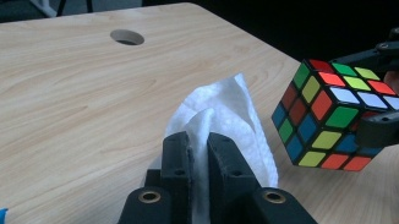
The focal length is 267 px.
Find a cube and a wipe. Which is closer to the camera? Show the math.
Cube: at (333, 116), depth ≈ 15.9 cm
Wipe: at (230, 116), depth ≈ 11.9 cm
Depths: 11.9 < 15.9
Closer: wipe
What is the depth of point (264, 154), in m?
0.11
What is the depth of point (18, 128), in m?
0.23
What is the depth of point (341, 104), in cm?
15.3
